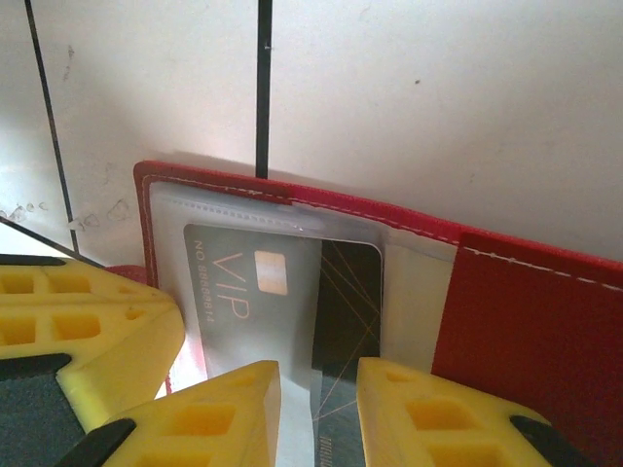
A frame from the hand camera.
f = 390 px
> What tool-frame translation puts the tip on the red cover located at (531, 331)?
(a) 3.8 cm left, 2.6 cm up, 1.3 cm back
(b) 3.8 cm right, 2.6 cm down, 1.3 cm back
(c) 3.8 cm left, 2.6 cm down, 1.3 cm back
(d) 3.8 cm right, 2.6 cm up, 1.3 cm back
(d)
